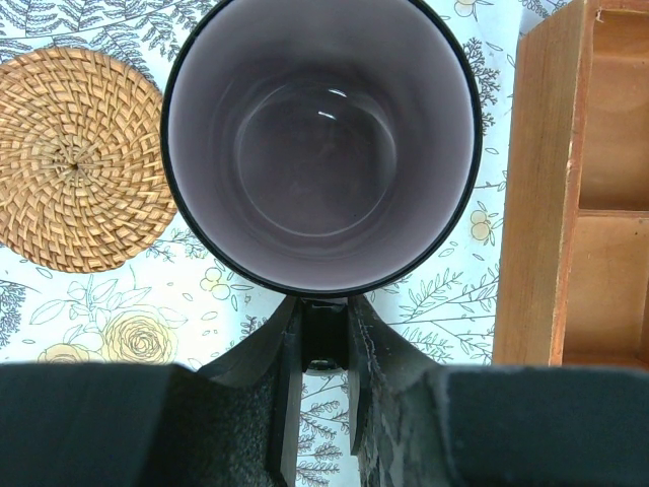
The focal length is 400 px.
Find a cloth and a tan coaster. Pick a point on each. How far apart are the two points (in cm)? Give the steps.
Cloth: at (174, 306), depth ~ 20.6 cm
Tan coaster: at (86, 200), depth ~ 19.2 cm
Difference in the image plane ~ 6.6 cm
Depth difference = 20.6 - 19.2 = 1.4 cm
Distance = sqrt(difference in the image plane**2 + depth difference**2) = sqrt(6.6**2 + 1.4**2) = 6.7 cm
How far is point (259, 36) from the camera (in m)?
0.117
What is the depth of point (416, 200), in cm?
13.4
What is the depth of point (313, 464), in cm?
22.1
